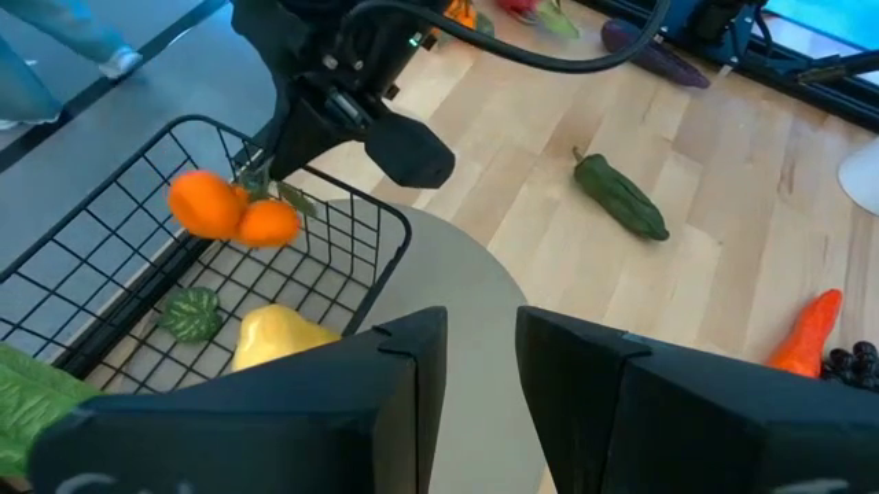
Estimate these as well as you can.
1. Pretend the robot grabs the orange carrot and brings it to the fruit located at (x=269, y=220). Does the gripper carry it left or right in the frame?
left
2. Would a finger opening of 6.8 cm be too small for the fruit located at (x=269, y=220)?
no
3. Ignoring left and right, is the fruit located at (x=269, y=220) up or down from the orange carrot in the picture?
up
